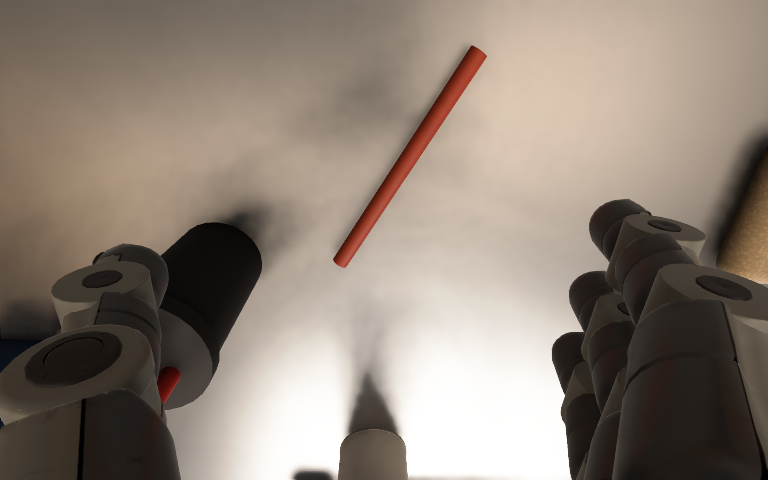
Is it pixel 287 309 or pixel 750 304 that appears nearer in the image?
pixel 750 304

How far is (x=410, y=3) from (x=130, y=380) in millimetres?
282

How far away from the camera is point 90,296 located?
0.378 feet

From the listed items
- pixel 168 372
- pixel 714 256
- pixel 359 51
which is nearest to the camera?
pixel 168 372

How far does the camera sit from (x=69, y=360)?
0.09 meters

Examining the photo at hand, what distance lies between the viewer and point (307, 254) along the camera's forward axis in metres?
0.35

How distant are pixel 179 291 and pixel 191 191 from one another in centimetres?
11.5

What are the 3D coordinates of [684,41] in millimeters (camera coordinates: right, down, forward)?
(219, -145, 289)

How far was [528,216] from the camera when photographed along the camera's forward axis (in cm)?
34.3

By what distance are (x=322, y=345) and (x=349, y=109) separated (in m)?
0.23

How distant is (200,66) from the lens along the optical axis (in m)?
0.29

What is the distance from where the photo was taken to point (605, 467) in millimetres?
82

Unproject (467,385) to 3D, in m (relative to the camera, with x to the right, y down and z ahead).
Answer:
(0.089, 0.155, 0.421)

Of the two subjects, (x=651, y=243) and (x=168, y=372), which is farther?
(x=168, y=372)

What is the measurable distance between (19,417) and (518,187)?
1.063ft

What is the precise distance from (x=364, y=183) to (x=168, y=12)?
0.18 metres

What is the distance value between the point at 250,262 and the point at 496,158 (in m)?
0.22

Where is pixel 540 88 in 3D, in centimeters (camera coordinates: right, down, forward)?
(11.9, -11.5, 30.0)

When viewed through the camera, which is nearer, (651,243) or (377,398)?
(651,243)

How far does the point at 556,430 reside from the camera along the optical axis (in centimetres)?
45.1

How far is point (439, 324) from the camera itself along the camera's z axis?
1.272 feet

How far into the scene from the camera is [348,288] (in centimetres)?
36.9

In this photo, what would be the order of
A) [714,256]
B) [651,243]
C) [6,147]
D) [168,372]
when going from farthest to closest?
[714,256] → [6,147] → [168,372] → [651,243]
